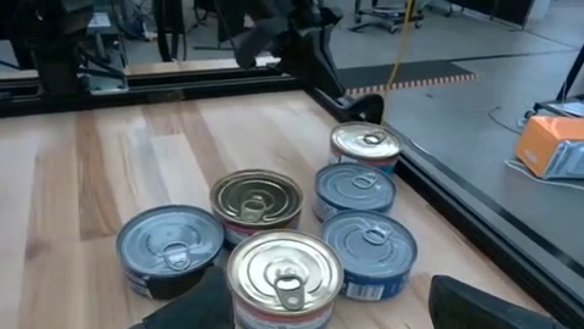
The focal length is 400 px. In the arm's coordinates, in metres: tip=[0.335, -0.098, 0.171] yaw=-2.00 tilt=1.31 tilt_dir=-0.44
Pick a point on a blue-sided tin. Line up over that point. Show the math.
Blue-sided tin: at (371, 241)
Spot straight below the gripper: below the picture
Offset right in the picture ≈ 0.062 m
Offset up in the picture ≈ 0.192 m
Picture right, in the arm's axes = (cos(yaw), sin(yaw)) = (cos(-2.00), sin(-2.00)) = (-0.416, -0.909)
Picture up, in the arm's axes = (-sin(yaw), cos(yaw)) = (0.909, -0.416)
Move = offset right × picture right + offset up × picture up = 0.062 × (-0.416, -0.909) + 0.192 × (0.909, -0.416) = (0.149, -0.136) m
Goal = tip + move = (0.335, -0.098) + (0.149, -0.136) = (0.484, -0.234) m
Distance to move = √(0.149² + (-0.136)²) = 0.202 m
Lined up to begin with (within 0.02 m)? 0.202 ≥ 0.02, so no
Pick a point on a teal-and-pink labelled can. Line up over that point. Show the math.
Teal-and-pink labelled can: at (363, 144)
Spot straight below the gripper: below the picture
Offset right in the picture ≈ 0.070 m
Offset up in the picture ≈ 0.352 m
Picture right, in the arm's axes = (cos(yaw), sin(yaw)) = (cos(-2.00), sin(-2.00)) = (-0.416, -0.909)
Picture up, in the arm's axes = (-sin(yaw), cos(yaw)) = (0.909, -0.416)
Move = offset right × picture right + offset up × picture up = 0.070 × (-0.416, -0.909) + 0.352 × (0.909, -0.416) = (0.291, -0.210) m
Goal = tip + move = (0.335, -0.098) + (0.291, -0.210) = (0.626, -0.308) m
Distance to move = √(0.291² + (-0.210)²) = 0.359 m
Lined up to begin with (within 0.02 m)? 0.359 ≥ 0.02, so no
